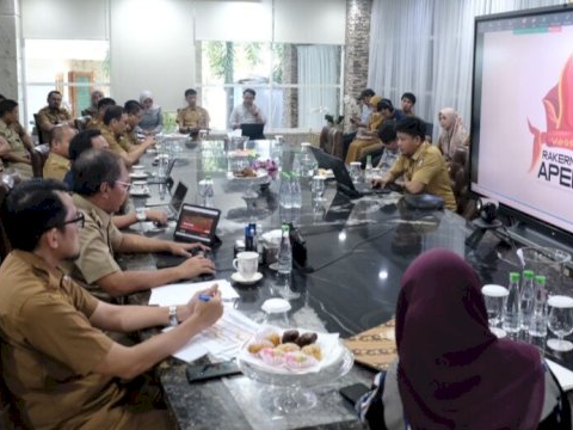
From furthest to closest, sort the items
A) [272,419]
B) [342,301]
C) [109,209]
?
1. [109,209]
2. [342,301]
3. [272,419]

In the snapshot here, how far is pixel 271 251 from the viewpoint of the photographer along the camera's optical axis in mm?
2525

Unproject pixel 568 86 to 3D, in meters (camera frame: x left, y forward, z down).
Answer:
(-1.07, 2.52, -0.49)

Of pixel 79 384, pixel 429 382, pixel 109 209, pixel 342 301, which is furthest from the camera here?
pixel 109 209

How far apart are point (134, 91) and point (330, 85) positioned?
3.14 metres

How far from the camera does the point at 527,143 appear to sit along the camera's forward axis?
285cm

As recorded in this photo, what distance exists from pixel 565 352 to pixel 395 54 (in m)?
8.65

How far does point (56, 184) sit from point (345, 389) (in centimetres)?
97

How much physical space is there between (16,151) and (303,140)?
16.3 feet

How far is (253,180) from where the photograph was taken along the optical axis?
14.4 ft

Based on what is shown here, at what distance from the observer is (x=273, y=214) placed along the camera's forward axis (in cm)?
348

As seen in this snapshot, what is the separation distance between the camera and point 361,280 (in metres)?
2.38

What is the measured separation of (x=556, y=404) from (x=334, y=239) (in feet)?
5.80

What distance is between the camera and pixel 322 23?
10.6 m

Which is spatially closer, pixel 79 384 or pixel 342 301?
pixel 79 384

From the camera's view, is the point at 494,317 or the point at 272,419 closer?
the point at 272,419

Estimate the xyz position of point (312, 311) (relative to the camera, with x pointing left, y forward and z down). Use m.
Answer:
(-0.08, 2.08, 0.30)

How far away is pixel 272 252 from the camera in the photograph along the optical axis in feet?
8.28

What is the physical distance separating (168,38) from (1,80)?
2.37m

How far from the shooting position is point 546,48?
104 inches

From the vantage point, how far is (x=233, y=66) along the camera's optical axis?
34.7 feet

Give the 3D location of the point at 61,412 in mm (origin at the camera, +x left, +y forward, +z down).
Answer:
(588, 1802, 517)

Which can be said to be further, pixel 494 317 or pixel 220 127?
pixel 220 127
